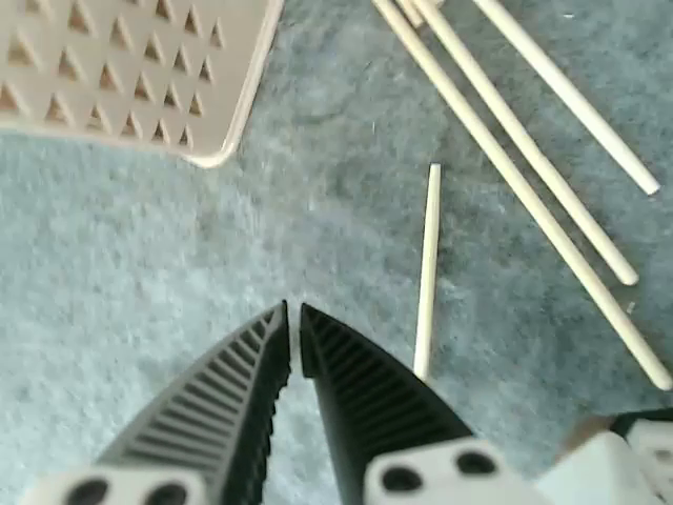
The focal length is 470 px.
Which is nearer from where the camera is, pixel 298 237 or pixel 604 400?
pixel 604 400

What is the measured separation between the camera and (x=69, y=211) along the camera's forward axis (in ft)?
1.074

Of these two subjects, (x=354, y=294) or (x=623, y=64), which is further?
(x=354, y=294)

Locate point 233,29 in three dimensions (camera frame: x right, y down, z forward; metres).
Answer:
(-0.044, -0.097, 0.205)

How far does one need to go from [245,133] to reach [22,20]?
11.6 cm

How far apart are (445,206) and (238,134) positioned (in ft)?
0.355

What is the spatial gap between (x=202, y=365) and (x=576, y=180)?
0.500ft

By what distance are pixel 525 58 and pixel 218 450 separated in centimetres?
18.1

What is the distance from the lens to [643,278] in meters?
0.170

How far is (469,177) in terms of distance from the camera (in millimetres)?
198

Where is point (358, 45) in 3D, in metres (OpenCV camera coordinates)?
(0.011, -0.097, 0.222)

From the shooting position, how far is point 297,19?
0.773 ft

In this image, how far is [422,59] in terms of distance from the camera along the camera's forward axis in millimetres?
206

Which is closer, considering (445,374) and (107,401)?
(445,374)

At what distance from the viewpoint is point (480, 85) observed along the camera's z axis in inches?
7.66

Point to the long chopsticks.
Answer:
(533, 154)

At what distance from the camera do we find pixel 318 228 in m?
0.233

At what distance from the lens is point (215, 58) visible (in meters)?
0.205
